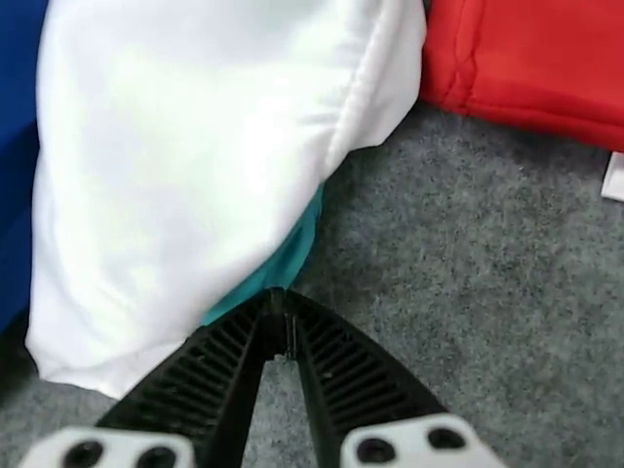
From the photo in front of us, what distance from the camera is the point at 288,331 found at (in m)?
0.12

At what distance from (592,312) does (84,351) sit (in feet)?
0.50

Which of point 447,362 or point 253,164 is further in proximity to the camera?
point 447,362

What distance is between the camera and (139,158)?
0.351 feet

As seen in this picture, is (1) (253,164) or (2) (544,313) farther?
(2) (544,313)

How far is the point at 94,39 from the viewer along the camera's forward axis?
10.5cm

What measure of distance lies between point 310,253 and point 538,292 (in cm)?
7.6

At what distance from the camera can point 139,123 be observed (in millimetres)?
107

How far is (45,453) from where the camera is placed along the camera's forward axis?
0.07 m

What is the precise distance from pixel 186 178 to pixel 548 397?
0.13 m

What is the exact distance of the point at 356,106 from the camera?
10.4 centimetres

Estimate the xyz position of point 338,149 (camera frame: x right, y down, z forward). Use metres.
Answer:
(0.009, -0.019, 0.107)

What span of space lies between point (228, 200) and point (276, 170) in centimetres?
1.4

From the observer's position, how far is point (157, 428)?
7.9 cm

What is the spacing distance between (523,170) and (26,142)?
0.15m

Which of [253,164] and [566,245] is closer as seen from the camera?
[253,164]

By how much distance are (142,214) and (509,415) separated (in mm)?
128

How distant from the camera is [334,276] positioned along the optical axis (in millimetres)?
152

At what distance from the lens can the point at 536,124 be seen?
0.13 m

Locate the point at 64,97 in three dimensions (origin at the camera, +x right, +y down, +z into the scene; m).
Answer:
(-0.056, -0.031, 0.106)

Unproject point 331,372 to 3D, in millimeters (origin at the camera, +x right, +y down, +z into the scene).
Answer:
(7, 30, 93)
